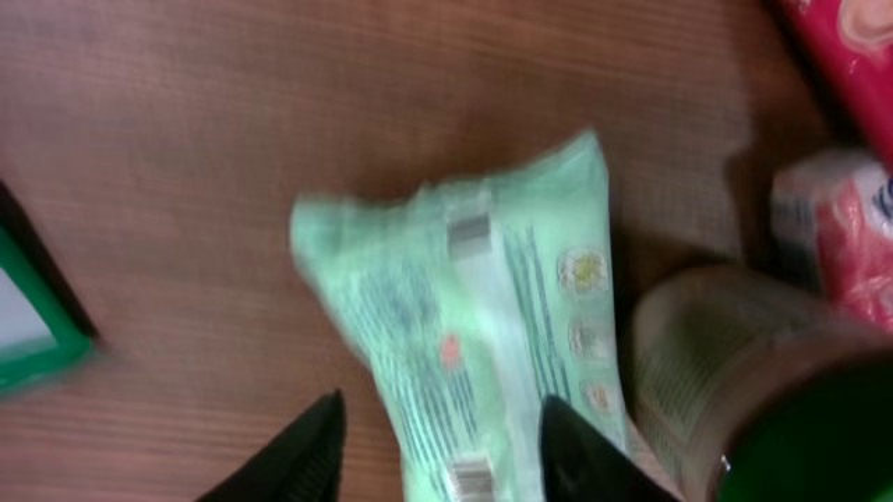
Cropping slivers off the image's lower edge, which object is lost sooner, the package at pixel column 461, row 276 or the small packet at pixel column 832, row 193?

the package

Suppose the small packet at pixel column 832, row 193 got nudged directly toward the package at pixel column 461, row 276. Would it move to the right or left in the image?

left

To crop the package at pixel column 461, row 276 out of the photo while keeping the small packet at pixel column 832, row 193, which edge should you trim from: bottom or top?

bottom

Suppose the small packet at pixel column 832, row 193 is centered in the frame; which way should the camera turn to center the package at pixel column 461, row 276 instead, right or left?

left

